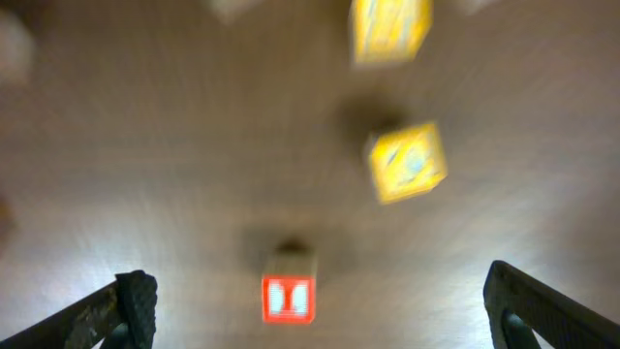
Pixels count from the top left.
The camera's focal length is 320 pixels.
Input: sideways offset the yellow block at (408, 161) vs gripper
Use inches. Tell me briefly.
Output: Probably 2.1 in right.
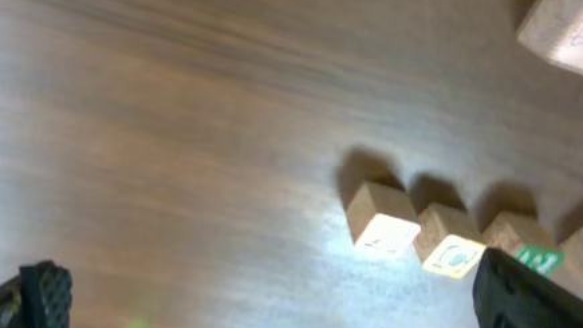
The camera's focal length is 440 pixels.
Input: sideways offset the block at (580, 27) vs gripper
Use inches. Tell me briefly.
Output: Probably 5.6 in right.
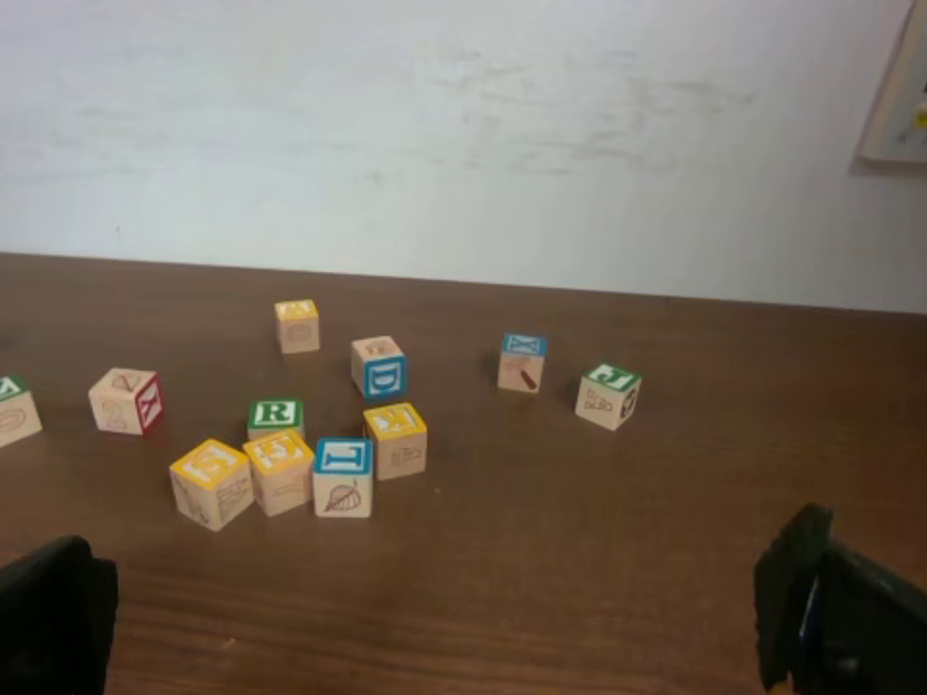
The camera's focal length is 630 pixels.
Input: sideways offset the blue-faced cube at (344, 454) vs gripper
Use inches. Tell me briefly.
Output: Probably 1.4 in left.
